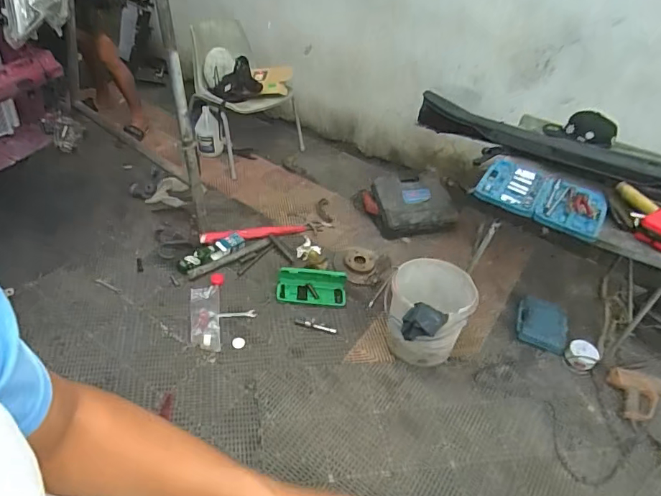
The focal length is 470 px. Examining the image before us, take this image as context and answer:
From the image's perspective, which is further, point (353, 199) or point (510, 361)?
point (353, 199)

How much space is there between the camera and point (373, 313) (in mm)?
1991

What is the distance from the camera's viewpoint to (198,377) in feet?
5.482

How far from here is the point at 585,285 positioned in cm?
224.1

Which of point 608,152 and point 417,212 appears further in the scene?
point 417,212

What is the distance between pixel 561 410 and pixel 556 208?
0.689 metres

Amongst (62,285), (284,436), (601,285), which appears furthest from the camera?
(601,285)

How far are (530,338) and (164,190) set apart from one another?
180.5 cm

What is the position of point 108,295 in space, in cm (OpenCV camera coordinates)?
(-90.6, 19.2, 183.4)

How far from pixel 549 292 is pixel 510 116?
2.911 ft

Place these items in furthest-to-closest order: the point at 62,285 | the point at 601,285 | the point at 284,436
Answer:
the point at 601,285 → the point at 62,285 → the point at 284,436

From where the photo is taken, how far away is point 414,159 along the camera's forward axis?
2.804m

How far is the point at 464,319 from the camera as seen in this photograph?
162.3 centimetres

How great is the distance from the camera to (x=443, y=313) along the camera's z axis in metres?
1.620

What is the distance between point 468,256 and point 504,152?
1.953 feet

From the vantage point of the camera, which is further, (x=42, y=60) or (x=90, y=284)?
(x=90, y=284)

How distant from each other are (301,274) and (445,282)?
612 mm

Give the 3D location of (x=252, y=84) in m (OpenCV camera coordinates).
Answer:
(-0.411, -0.856, 2.423)

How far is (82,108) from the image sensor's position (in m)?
2.212

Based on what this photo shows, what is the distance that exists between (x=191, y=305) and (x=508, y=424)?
4.092 feet

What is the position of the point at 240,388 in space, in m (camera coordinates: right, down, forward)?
(-0.324, 0.502, 1.650)

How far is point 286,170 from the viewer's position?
8.683 ft

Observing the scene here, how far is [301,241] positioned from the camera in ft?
7.579
